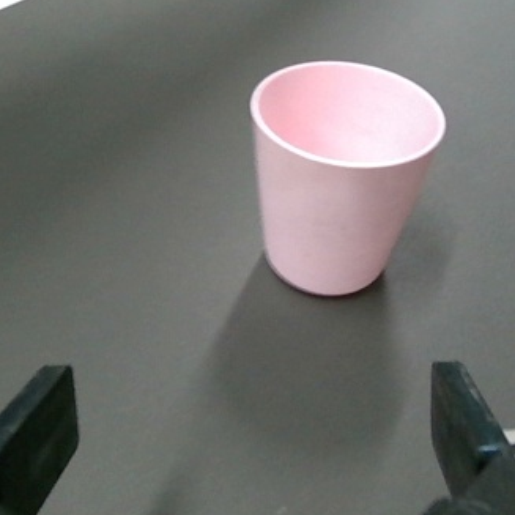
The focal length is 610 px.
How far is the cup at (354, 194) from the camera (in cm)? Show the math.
Actual size ≈ 9.9 cm
Endpoints: (342, 62), (364, 286)
Size in pixels = √((364 - 342)² + (286 - 62)²) = 225 px
Distance from the camera = focal length × actual size / size in pixels = 610 × 9.9 / 225 = 26.8 cm
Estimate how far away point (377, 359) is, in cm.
24.6
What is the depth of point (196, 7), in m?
0.50
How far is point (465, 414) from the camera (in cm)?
12.4
